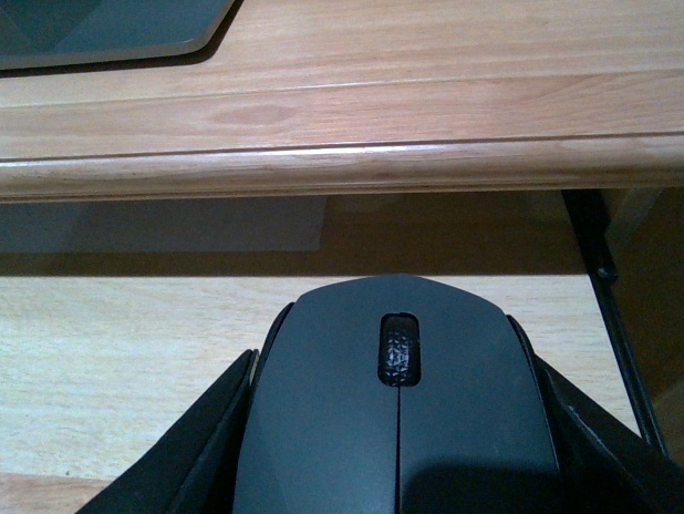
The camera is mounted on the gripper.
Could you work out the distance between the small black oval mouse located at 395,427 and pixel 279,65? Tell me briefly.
My estimate is 7.5 in.
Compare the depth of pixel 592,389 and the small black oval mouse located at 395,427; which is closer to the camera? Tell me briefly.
The small black oval mouse located at 395,427 is nearer.
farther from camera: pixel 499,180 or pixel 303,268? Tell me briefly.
It's pixel 303,268.
